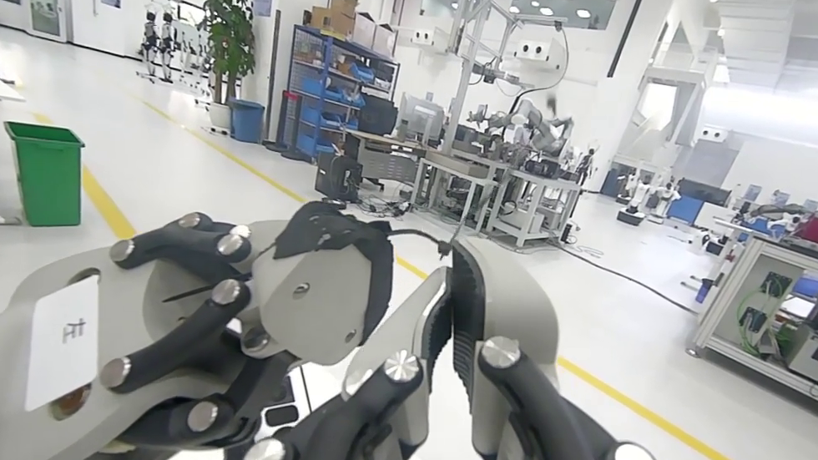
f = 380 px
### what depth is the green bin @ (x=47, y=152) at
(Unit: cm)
178.2

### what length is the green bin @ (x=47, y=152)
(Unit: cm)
53.1

